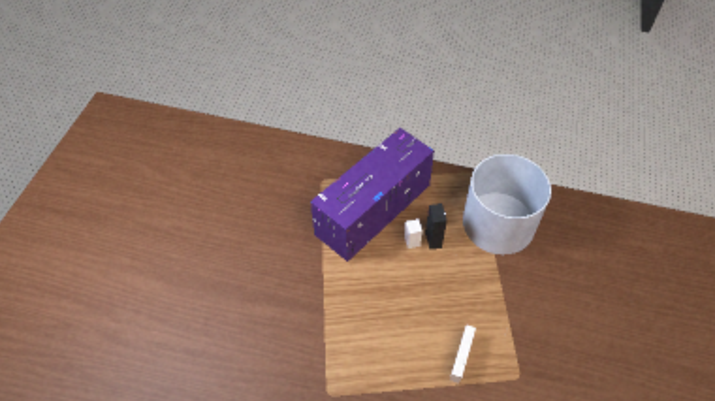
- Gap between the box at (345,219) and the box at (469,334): 22.7cm
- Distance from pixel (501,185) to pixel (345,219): 31.6cm
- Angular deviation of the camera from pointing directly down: 35 deg
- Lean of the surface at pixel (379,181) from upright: 89 deg
